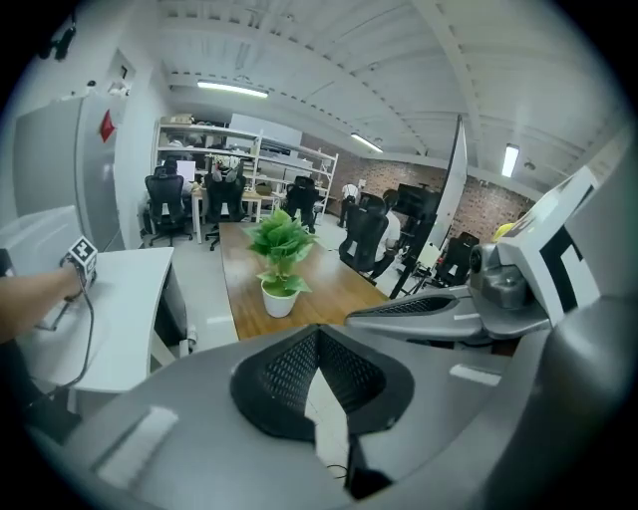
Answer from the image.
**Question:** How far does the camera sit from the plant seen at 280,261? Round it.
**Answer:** 0.4 m

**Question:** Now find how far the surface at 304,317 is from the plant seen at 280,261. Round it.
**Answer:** 0.2 m

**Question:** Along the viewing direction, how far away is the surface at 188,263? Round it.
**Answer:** 1.5 m

